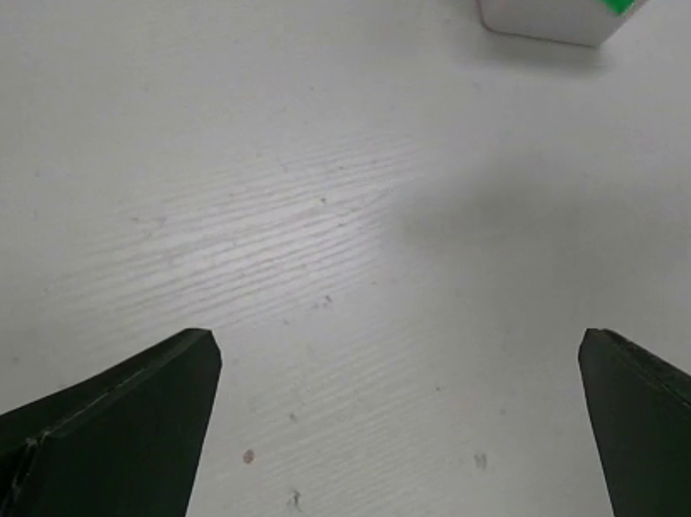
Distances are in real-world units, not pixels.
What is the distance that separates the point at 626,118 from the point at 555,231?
10.7 centimetres

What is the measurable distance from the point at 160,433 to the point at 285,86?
257mm

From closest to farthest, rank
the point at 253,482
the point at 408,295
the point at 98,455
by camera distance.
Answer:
1. the point at 98,455
2. the point at 253,482
3. the point at 408,295

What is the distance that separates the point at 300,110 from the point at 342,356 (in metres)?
0.129

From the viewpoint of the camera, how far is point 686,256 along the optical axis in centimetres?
38.5

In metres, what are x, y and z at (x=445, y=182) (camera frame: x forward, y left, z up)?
(0.355, -0.055, 0.041)

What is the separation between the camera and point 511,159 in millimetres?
373

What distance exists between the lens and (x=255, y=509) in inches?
10.86

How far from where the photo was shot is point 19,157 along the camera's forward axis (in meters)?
0.300

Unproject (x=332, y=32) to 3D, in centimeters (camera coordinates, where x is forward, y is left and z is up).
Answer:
(36.8, 0.6, 12.4)

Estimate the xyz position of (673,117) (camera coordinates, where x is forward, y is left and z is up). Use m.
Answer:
(0.423, -0.221, 0.096)

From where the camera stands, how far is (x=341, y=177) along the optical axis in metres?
0.339

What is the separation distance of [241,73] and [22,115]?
0.332 ft

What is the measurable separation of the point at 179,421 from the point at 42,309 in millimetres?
177

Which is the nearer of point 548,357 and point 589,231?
point 548,357

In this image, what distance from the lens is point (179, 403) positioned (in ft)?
0.428

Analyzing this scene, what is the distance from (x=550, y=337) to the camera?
340 millimetres

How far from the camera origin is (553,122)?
1.281 feet

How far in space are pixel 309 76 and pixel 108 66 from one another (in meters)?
0.097

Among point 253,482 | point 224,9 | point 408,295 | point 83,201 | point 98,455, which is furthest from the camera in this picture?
point 224,9

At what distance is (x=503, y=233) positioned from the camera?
0.354 metres

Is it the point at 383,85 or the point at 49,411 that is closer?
the point at 49,411

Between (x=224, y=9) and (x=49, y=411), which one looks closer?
(x=49, y=411)
